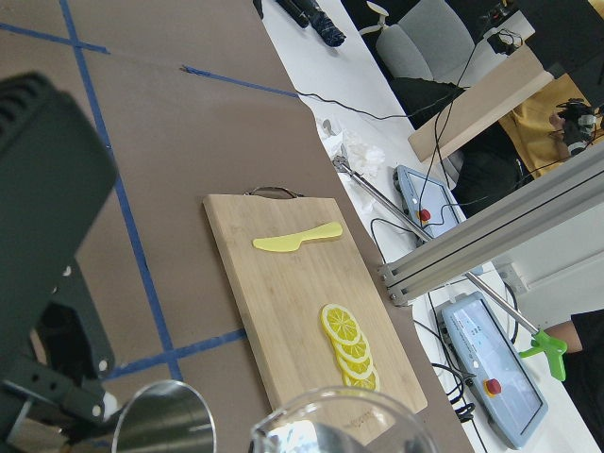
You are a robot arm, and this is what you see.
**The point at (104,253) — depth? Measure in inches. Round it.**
17 inches

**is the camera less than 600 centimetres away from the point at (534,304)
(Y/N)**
Y

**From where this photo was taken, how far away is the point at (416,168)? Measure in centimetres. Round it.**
127 centimetres

